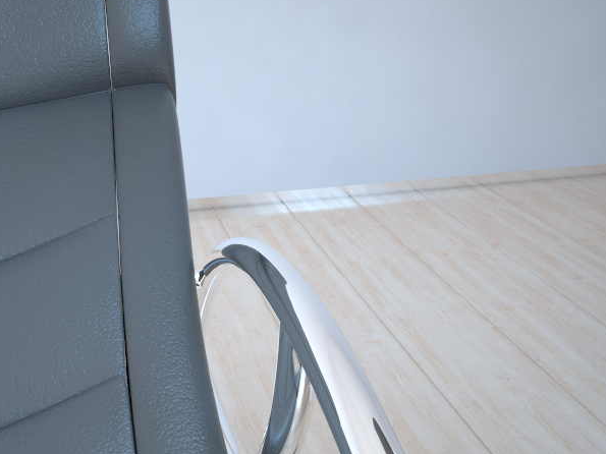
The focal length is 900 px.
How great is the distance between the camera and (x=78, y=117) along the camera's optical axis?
1.09m

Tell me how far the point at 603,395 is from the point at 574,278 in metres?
0.66

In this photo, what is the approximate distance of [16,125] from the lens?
42.5 inches

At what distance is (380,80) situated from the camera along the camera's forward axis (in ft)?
10.4

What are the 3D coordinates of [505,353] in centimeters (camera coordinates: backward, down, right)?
(-205, 28, 45)

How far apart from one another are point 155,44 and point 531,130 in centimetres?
247

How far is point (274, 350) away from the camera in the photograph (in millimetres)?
2067

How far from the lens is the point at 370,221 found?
299 cm

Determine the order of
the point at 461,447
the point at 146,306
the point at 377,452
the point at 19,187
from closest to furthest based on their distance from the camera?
1. the point at 377,452
2. the point at 146,306
3. the point at 19,187
4. the point at 461,447

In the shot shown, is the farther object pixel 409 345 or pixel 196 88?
pixel 196 88

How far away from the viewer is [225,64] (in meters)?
3.02

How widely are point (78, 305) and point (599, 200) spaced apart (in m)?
2.62

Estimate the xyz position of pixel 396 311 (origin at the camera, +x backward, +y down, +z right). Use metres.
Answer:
(-2.28, 0.21, 0.23)

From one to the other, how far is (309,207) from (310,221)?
0.54 feet

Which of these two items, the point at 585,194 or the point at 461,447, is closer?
the point at 461,447

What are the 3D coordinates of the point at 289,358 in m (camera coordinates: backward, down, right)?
(-0.63, 0.09, -0.01)

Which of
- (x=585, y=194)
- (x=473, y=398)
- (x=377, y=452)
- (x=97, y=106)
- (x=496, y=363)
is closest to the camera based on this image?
(x=377, y=452)

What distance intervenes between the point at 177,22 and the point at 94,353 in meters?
2.25

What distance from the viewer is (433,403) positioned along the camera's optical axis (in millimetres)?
1831

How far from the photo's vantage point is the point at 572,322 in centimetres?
221

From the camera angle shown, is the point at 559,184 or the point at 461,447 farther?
the point at 559,184

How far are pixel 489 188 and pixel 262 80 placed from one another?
3.04 feet

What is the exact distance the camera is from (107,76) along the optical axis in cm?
112
